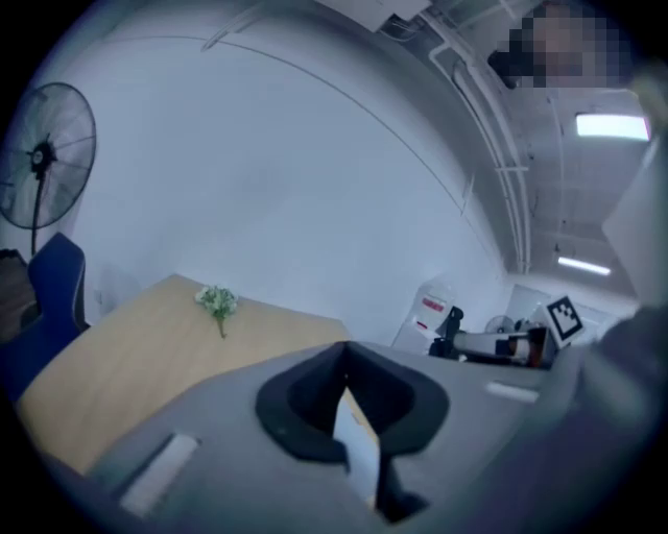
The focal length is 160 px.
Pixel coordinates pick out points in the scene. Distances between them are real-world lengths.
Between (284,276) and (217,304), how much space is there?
1.312ft

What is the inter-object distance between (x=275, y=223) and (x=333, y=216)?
1.171 ft

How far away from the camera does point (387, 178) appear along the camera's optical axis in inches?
42.87

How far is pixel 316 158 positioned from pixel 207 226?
29.26 inches

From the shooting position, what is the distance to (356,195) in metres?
1.005

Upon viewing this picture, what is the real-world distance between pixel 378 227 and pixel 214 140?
3.871 feet

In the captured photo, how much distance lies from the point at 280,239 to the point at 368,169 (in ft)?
2.568

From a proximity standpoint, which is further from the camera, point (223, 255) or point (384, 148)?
point (384, 148)

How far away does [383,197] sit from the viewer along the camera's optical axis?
109.6 centimetres

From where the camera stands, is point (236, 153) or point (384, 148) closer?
point (236, 153)

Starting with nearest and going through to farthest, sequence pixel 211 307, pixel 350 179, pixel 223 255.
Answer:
pixel 211 307
pixel 223 255
pixel 350 179

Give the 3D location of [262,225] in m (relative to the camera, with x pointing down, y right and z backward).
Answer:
(-0.219, -0.416, -0.801)

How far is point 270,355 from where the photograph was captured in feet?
1.691

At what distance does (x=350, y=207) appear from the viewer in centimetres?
99.9

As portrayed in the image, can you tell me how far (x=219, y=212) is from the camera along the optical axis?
27.36 inches

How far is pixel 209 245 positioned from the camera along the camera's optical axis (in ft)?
2.293

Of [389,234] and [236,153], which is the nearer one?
[236,153]

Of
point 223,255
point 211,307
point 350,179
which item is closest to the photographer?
point 211,307

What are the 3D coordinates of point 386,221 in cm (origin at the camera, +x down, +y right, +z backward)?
(-33.4, 36.4, -113.9)

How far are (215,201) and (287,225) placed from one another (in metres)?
0.417

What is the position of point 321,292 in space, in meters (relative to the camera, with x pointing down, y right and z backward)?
(0.175, -0.107, -1.012)

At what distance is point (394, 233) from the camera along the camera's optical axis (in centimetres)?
118.7

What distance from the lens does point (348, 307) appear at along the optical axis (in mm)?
1122
